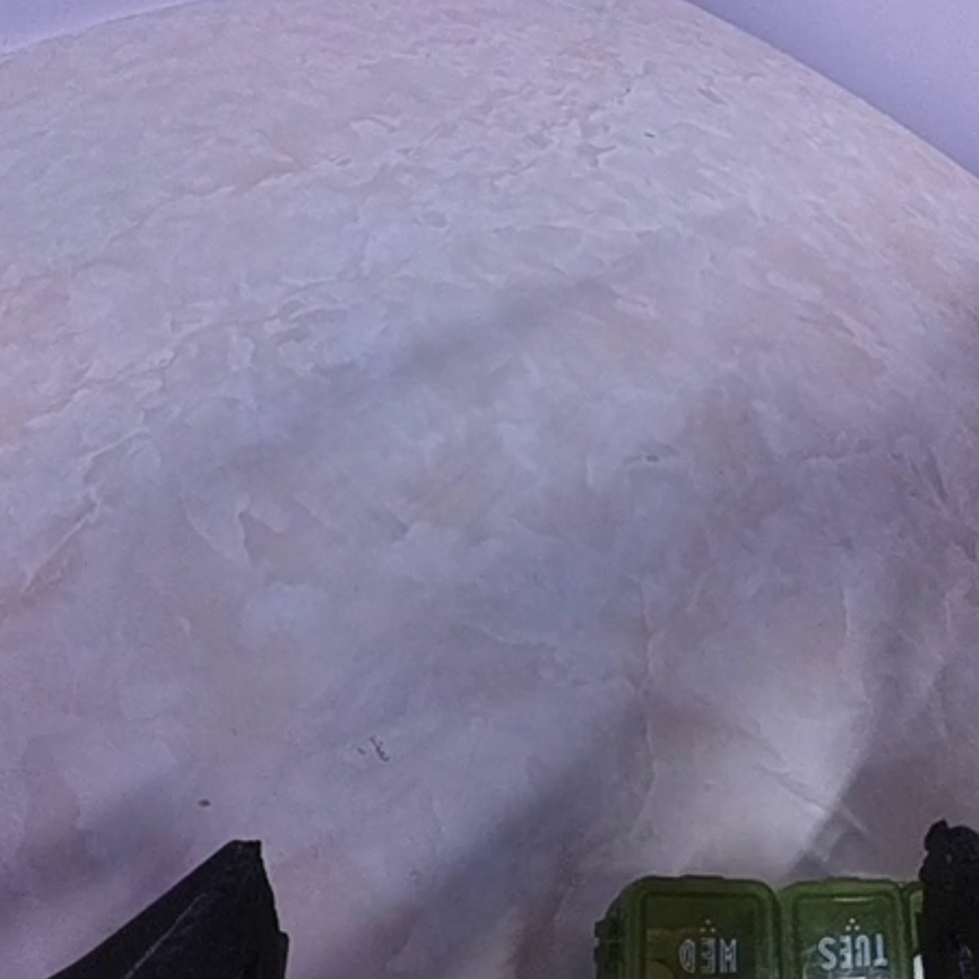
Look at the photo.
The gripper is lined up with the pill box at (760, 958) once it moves 1.1 in right and 1.3 in down.
